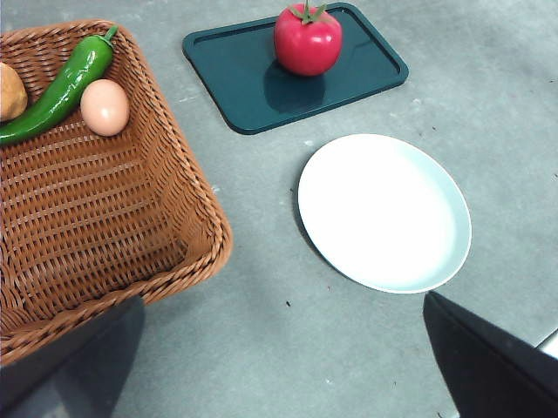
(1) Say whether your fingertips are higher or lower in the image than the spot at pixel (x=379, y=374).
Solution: higher
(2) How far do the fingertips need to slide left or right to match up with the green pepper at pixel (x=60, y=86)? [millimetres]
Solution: left 214 mm
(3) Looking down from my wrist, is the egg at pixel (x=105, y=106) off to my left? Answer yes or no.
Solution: yes
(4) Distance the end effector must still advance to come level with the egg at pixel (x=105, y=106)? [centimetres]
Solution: about 27.5 cm
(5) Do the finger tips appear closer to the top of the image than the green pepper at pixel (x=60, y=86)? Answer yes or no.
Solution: no
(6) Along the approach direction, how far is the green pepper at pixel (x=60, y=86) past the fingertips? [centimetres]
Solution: about 28.8 cm
